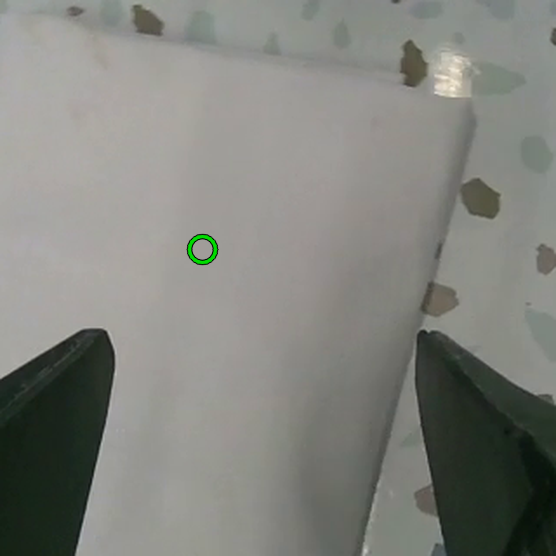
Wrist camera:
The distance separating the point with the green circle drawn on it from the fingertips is 5.2 inches.
